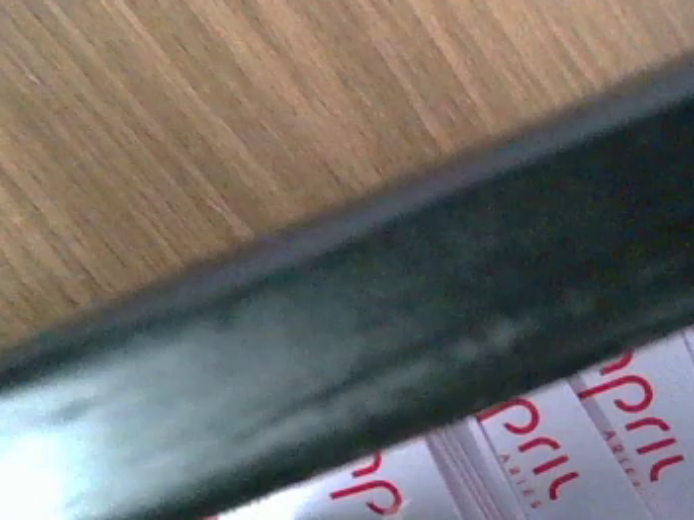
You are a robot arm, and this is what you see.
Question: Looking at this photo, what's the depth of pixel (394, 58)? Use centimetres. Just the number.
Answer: 10.5

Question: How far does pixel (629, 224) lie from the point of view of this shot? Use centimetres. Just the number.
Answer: 2.8

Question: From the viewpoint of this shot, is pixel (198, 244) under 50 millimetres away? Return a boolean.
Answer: false

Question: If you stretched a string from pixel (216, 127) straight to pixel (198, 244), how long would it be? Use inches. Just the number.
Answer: 0.6

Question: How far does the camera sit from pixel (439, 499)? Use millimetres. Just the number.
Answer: 89

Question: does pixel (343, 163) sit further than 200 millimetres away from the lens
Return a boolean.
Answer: false

